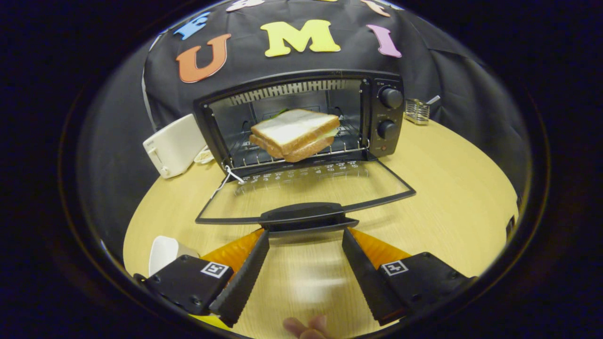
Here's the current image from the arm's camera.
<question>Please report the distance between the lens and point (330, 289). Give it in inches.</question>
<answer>about 4.3 inches</answer>
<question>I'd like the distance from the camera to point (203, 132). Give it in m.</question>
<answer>about 0.204 metres</answer>
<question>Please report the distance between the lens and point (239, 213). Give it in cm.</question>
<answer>about 21.7 centimetres</answer>
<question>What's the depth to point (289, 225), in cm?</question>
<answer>about 14.4 centimetres</answer>
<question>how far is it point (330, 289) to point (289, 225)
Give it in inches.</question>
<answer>about 3.5 inches</answer>
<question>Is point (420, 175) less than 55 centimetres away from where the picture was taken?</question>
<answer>yes</answer>
